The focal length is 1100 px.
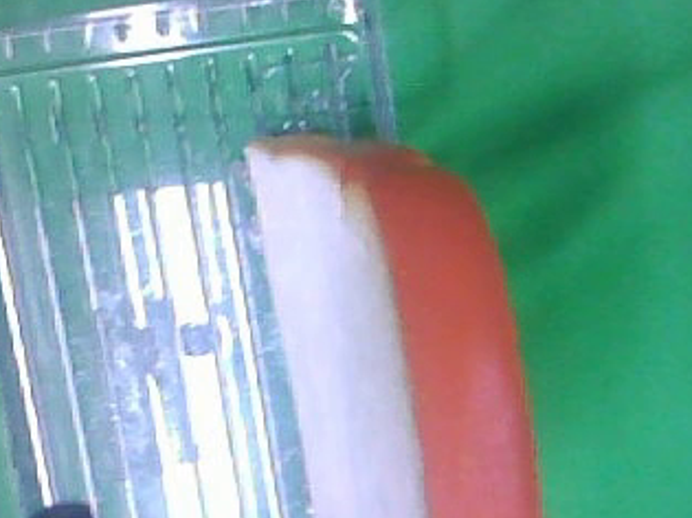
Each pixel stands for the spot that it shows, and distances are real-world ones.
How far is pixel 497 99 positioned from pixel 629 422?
9.7 centimetres

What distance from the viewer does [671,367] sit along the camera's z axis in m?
0.30

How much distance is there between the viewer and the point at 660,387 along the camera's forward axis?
0.30m

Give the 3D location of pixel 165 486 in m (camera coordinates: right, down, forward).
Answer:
(-0.052, 0.066, 0.318)

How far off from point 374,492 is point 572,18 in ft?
0.49

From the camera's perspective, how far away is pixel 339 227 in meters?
0.21

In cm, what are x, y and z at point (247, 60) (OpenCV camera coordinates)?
(-2.7, -5.5, 30.5)

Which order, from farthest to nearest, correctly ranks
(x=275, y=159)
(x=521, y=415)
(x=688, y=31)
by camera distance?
1. (x=688, y=31)
2. (x=275, y=159)
3. (x=521, y=415)

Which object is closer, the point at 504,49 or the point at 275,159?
the point at 275,159

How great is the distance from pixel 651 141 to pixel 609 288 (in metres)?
0.04

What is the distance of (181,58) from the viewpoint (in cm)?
30.7

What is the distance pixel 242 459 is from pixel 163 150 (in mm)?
91

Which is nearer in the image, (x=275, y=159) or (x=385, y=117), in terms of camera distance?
(x=275, y=159)

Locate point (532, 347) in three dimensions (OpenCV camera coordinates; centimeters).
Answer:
(5.2, 2.5, 30.6)

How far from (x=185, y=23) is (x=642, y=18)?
124mm

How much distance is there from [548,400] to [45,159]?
0.16 meters

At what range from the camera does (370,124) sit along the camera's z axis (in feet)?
0.99

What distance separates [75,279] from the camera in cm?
31.6

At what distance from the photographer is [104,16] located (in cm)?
30.8

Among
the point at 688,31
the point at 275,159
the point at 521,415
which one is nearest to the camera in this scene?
the point at 521,415

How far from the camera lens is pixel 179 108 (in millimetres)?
308

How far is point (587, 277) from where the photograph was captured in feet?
0.99

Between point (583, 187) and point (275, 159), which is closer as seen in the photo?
point (275, 159)
